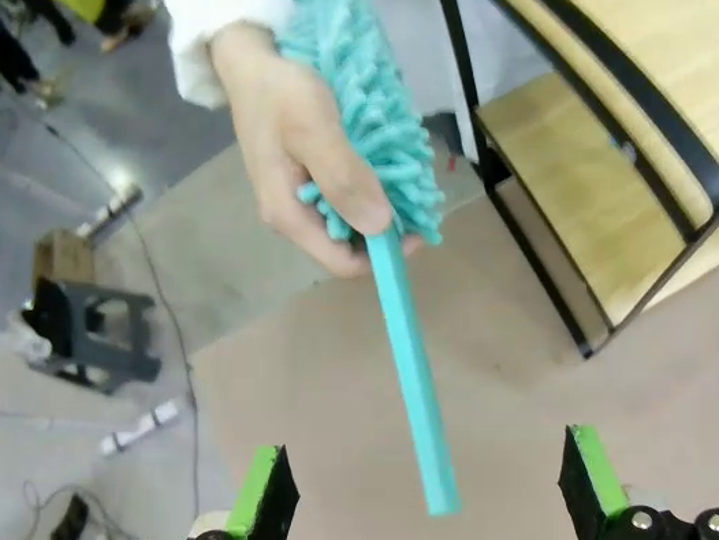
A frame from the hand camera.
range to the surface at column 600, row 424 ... 413 mm
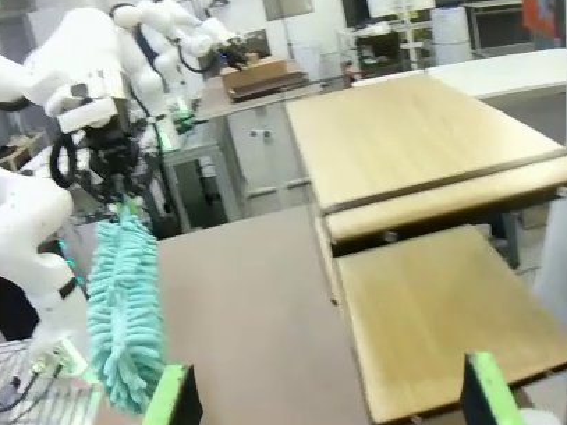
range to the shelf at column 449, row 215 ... 309 mm
